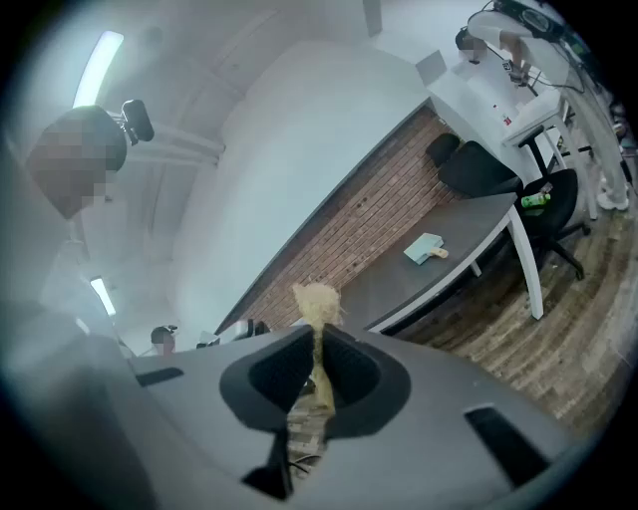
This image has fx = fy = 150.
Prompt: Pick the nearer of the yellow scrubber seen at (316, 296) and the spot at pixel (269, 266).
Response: The yellow scrubber seen at (316, 296)

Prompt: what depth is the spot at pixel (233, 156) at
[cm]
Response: 134.9 centimetres

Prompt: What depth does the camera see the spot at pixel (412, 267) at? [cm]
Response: 64.0 centimetres

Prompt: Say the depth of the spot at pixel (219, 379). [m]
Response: 0.042 metres

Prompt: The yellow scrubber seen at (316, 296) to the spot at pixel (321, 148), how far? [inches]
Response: 51.5 inches

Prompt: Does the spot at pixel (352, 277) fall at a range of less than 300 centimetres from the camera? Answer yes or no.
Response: Yes

